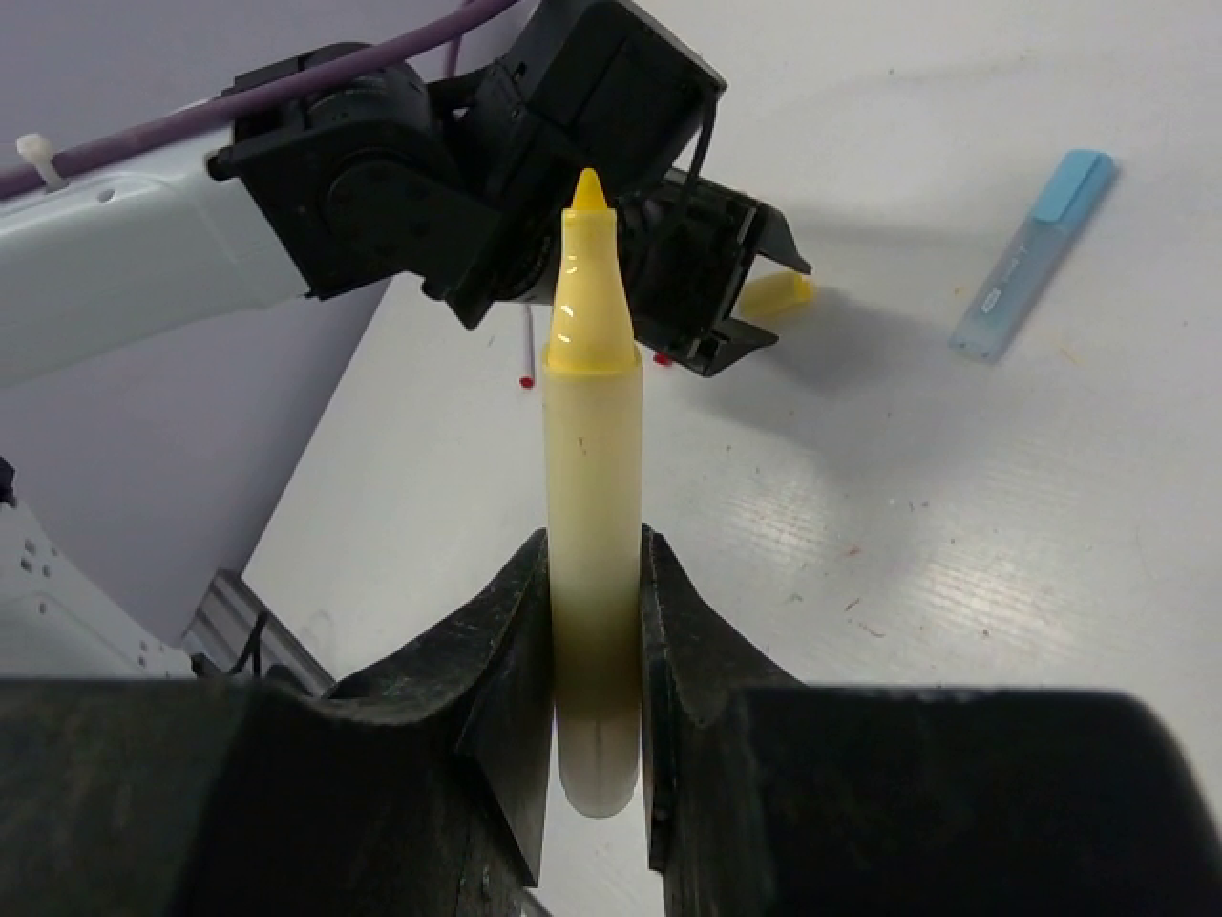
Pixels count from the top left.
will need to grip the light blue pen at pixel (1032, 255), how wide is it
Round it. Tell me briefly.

It measures about 1 in.

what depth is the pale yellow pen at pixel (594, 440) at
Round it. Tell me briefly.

Estimated at 4 in.

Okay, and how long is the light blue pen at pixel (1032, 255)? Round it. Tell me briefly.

around 5 in

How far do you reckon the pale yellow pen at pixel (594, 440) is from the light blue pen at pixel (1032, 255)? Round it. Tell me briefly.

My estimate is 14 in.

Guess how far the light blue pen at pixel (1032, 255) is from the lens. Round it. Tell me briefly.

I'd estimate 15 in.

